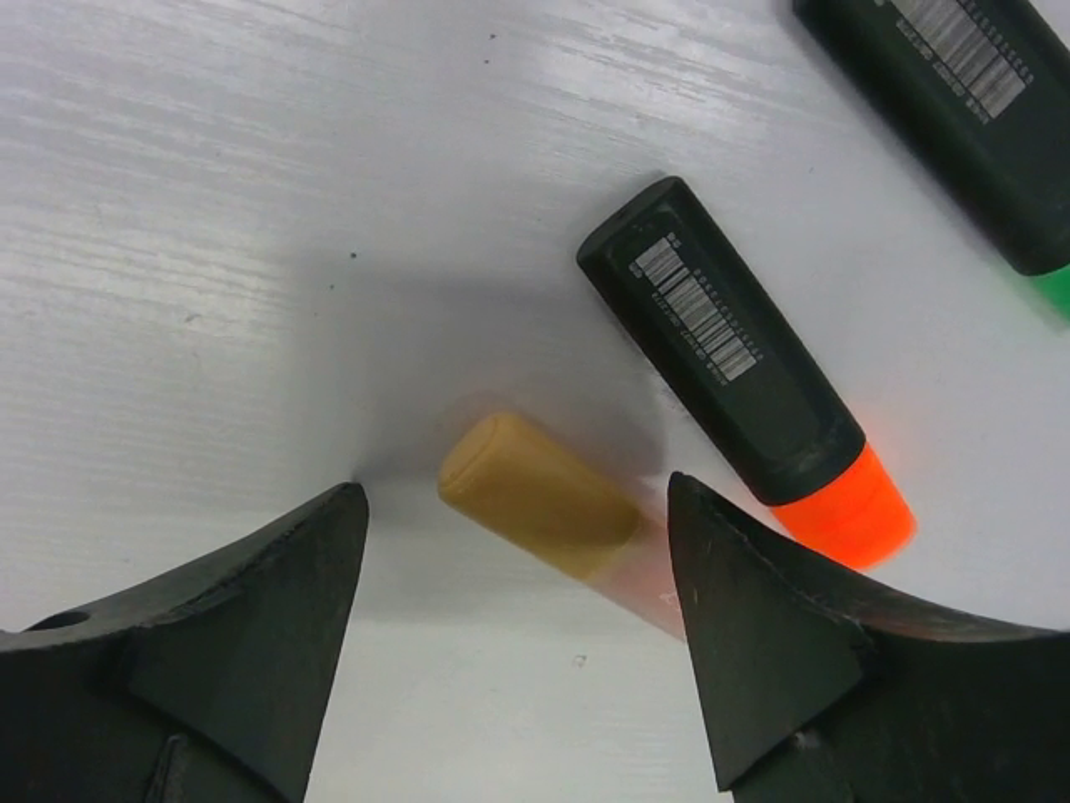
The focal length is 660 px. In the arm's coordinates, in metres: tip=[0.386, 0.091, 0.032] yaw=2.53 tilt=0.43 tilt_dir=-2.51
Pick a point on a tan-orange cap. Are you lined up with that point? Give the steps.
Tan-orange cap: pixel (537, 492)
Going straight down, the gripper lands at: (514, 491)
Error right in the picture ≈ 0.003 m
Error up in the picture ≈ 0.007 m
Picture right, in the arm's axes = (cos(yaw), sin(yaw)) = (cos(2.53), sin(2.53)) = (-0.819, 0.574)
Picture up, in the arm's axes = (-sin(yaw), cos(yaw)) = (-0.574, -0.819)
Move = error right · picture right + error up · picture up = 0.003 · (-0.819, 0.574) + 0.007 · (-0.574, -0.819) = (-0.006, -0.004) m
Target = tip + move = (0.386, 0.091) + (-0.006, -0.004) = (0.380, 0.087) m
Distance to move = √((-0.006)² + (-0.004)²) = 0.007 m
Lined up (within 0.02 m)? 0.007 < 0.02, so yes
